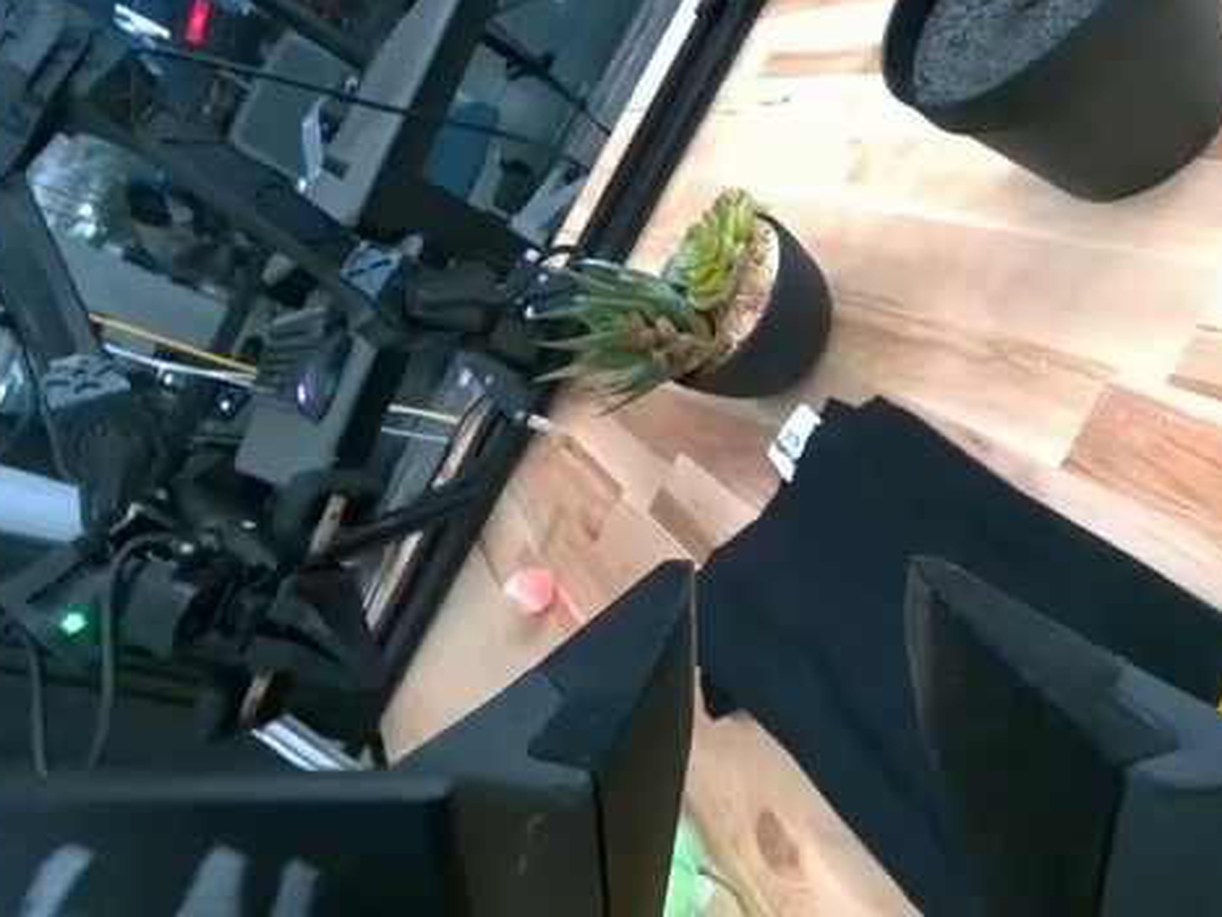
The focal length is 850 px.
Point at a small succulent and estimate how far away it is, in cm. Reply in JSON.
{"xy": [706, 262], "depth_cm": 44.5}
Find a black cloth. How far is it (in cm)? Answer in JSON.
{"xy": [886, 500], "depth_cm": 37.8}
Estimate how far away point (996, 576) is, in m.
0.321
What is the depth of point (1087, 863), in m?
0.063
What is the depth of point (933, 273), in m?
0.424
